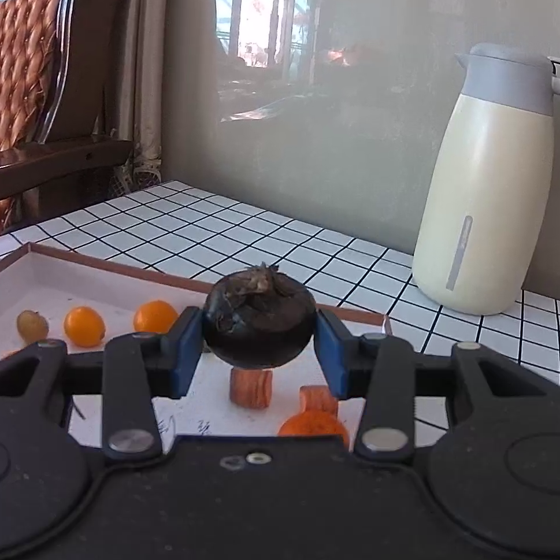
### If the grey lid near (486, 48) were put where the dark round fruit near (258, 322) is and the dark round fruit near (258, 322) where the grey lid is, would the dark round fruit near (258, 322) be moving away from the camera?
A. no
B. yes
B. yes

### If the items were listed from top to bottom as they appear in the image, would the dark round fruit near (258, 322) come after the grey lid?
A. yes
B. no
A. yes

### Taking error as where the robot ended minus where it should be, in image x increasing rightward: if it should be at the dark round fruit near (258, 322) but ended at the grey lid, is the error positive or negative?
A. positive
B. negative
A. positive

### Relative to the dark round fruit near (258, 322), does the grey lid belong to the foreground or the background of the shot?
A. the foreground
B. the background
B. the background

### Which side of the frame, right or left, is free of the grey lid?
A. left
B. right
A. left

